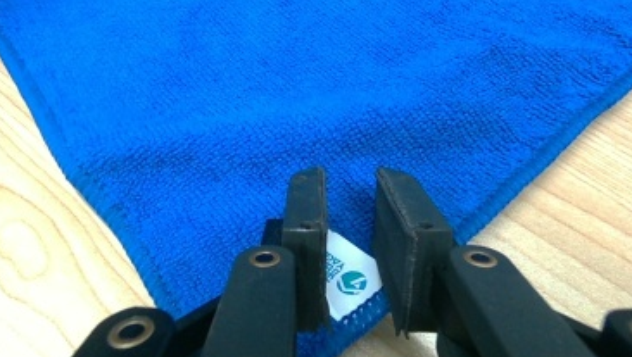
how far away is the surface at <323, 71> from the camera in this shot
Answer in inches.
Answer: Depth: 4.9 in.
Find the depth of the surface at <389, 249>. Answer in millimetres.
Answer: 81 mm or so.
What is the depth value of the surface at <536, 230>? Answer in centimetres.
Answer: 11.1 cm or so.
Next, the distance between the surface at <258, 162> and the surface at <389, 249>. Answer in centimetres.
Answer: roughly 4.2 cm
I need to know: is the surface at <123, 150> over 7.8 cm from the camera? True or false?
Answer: True.
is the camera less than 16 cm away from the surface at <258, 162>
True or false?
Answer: True.
